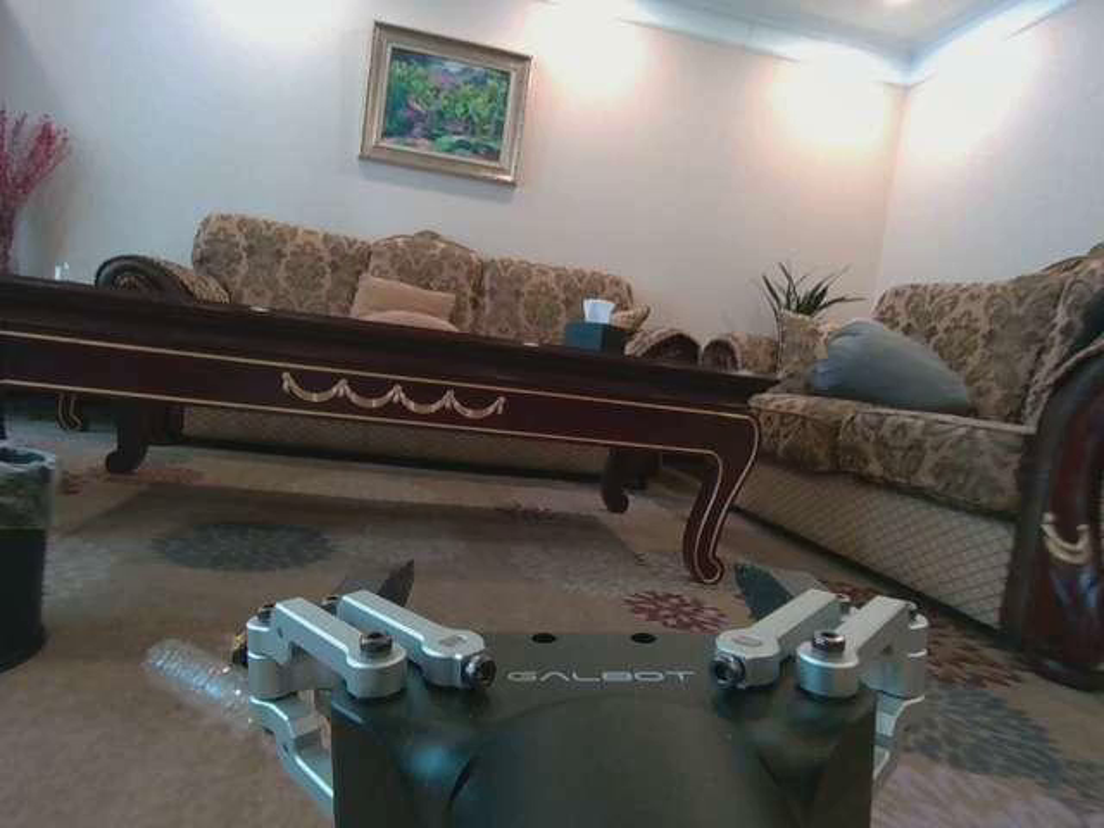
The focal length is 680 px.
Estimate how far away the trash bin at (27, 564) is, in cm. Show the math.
True size ≈ 28.9 cm
Endpoints: (27, 449), (27, 659)
Size in the image = 659 - 449 = 210 px
Distance = focal length * true size / size in the image = 680 * 28.9 / 210 = 93.6 cm
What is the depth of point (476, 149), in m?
3.472
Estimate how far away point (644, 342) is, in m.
2.780
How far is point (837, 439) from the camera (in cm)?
186.6
